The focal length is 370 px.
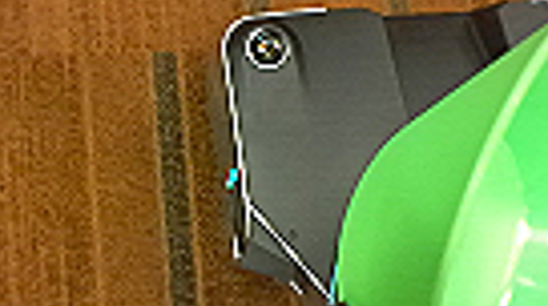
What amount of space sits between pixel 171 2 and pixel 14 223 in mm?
502

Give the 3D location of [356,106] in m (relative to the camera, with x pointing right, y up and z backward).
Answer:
(0.106, 0.059, -0.467)

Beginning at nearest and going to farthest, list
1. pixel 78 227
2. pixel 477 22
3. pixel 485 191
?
pixel 485 191, pixel 477 22, pixel 78 227

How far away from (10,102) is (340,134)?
0.604m

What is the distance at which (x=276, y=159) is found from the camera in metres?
0.440

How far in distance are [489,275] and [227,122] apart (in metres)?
0.340

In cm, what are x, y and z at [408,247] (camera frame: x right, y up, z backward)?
(4.2, -3.0, -11.1)

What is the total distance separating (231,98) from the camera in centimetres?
45.1

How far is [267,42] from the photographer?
466mm

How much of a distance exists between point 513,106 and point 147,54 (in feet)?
2.387

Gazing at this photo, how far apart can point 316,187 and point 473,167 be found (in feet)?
1.134

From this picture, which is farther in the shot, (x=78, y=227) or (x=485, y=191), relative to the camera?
(x=78, y=227)

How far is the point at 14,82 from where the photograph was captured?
685mm

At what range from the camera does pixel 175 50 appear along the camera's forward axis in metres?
0.735

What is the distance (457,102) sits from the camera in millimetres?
122

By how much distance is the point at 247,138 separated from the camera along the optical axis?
0.441 metres

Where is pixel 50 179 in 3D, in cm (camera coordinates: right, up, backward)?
(-40.2, -4.8, -67.6)

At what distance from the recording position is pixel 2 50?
688mm

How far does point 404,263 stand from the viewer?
0.111m

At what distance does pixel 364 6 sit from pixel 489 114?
31.76 inches

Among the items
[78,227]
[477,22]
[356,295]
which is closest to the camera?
[356,295]

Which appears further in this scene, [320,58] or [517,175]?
[320,58]

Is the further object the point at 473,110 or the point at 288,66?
the point at 288,66
